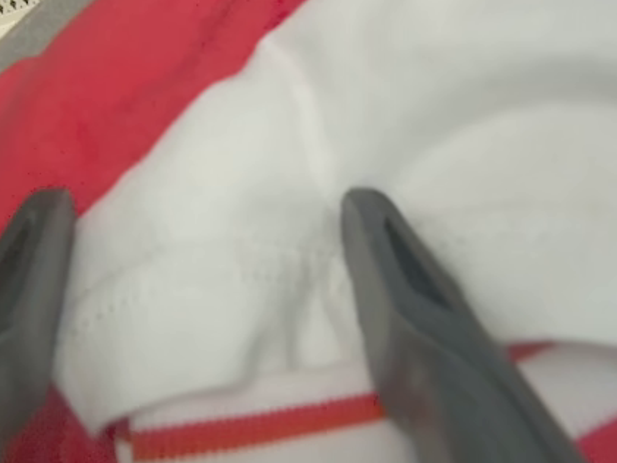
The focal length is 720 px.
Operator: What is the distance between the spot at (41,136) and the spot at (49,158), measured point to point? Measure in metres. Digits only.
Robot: 0.006
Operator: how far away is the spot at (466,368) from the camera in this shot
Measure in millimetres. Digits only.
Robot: 79
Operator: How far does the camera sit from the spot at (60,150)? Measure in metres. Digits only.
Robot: 0.123
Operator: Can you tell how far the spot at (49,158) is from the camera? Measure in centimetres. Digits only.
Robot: 12.2
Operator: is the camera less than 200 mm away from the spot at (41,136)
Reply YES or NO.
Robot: YES
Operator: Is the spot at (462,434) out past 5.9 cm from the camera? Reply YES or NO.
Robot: YES
